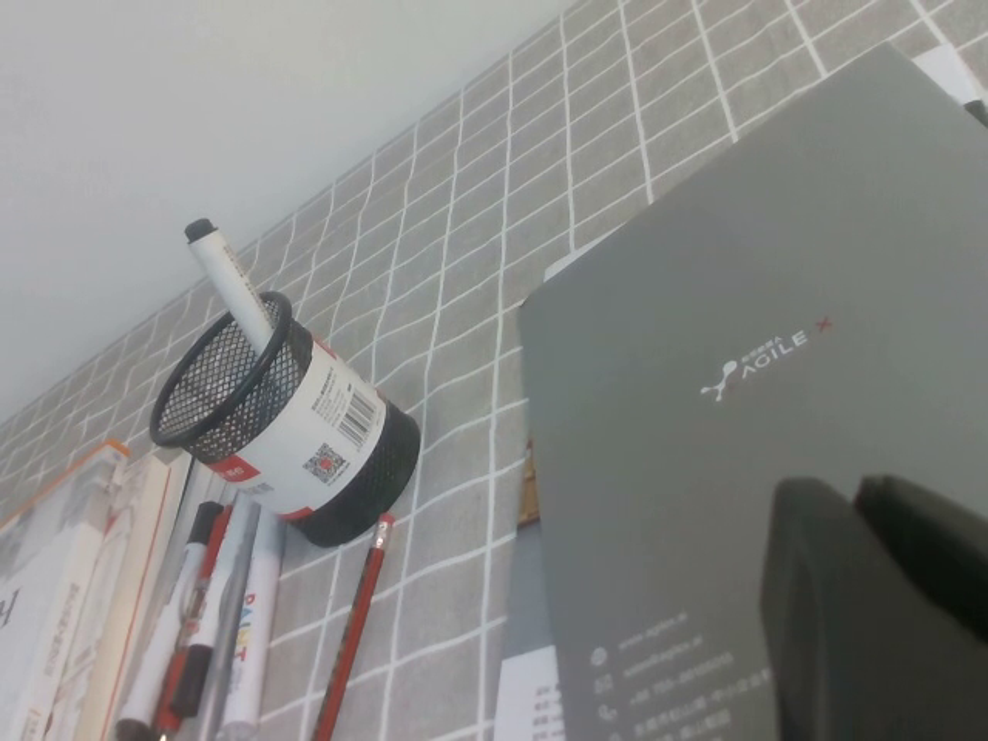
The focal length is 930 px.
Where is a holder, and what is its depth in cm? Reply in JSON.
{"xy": [295, 425], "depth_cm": 39.3}
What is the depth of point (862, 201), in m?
0.35
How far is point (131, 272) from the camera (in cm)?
82.2
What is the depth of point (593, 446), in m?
0.37
